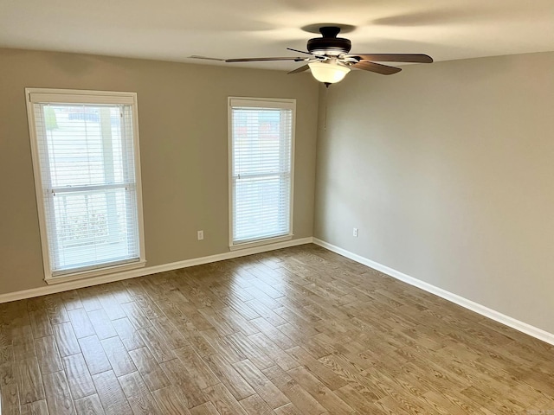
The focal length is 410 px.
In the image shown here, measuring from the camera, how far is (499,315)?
3.67 meters

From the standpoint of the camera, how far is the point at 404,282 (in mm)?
4496

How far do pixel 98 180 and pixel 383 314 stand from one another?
10.0ft

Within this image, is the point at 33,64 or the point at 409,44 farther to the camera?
the point at 33,64

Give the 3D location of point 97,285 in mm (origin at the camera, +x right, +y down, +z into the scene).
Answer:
(-1864, 813, 4266)

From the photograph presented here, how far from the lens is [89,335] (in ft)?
10.9

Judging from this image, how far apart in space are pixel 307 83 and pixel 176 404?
4.03m

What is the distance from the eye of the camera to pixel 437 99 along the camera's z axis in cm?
395

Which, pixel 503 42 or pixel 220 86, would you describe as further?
pixel 220 86

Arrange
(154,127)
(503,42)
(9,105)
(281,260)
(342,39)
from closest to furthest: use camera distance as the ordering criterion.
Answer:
(342,39), (503,42), (9,105), (154,127), (281,260)

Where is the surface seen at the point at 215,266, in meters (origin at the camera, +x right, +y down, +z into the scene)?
(-0.72, 0.70, 4.88)

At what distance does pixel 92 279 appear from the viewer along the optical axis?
14.0ft

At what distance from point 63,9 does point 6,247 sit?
2.56 meters

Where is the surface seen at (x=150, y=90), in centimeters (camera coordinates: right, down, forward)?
(-130, -120, 421)

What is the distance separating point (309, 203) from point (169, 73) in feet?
8.22

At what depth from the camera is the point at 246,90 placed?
189 inches

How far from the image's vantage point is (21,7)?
6.94 feet

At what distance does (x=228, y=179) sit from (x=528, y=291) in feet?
10.6

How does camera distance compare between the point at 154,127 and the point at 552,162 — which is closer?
the point at 552,162

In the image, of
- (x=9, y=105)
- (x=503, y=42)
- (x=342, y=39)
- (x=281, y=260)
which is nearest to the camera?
(x=342, y=39)

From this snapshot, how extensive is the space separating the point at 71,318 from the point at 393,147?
3574 millimetres

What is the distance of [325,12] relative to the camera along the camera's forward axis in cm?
216

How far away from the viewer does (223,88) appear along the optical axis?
466cm
